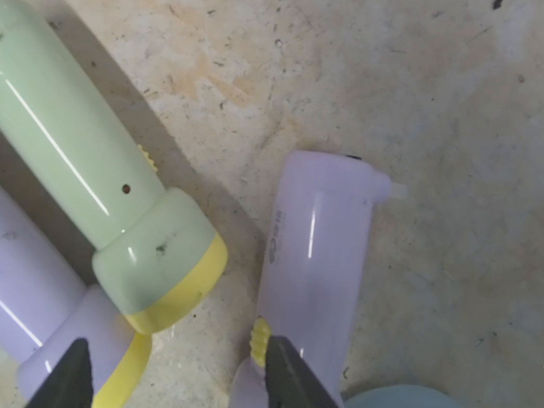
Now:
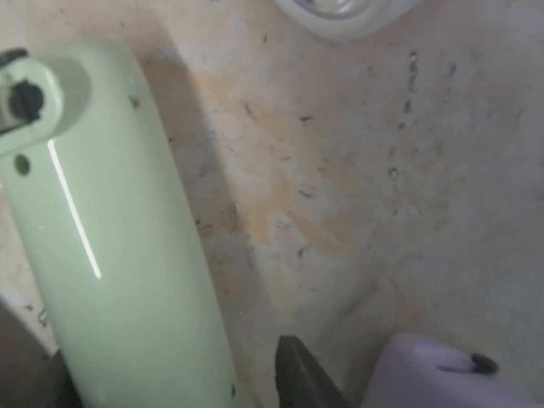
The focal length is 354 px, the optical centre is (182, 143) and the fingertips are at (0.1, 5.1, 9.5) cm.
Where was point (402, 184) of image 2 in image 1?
[286, 50]
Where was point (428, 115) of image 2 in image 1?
out of view
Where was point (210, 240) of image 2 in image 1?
[157, 102]
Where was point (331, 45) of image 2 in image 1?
out of view
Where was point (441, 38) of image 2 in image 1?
out of view
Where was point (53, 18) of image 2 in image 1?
out of view
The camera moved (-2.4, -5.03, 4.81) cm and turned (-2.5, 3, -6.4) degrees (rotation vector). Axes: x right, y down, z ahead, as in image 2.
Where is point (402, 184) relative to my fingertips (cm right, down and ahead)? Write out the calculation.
In image 1: (286, 50)
Lens distortion: small, but non-square pixels can throw off triangulation
Estimated depth ≈ 10.4 cm
Right of the camera = (x - centre x) × depth / focal length = (402 - 182) × 10.4 / 354 = 6.5 cm
Down from the camera = (y - centre y) × depth / focal length = (184 - 143) × 10.4 / 354 = 1.2 cm
From the fingertips = (right, down, depth) - fingertips = (6.5, 1.2, 10.4) - (0.1, 5.1, 9.5) = (6.4, -3.9, 0.9) cm
If I closed now, would that point be between the fingertips? no
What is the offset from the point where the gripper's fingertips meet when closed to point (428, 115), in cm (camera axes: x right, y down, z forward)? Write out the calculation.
In image 1: out of view, so can't triangulate
Estimated depth ≈ 10.2 cm
Right of the camera = (x - centre x) × depth / focal length = (428 - 182) × 10.2 / 354 = 7.1 cm
Down from the camera = (y - centre y) × depth / focal length = (115 - 143) × 10.2 / 354 = -0.8 cm
From the fingertips = (right, down, depth) - fingertips = (7.1, -0.8, 10.2) - (0.1, 5.1, 9.5) = (7.0, -5.9, 0.7) cm
If I closed now, would that point be between the fingertips? no
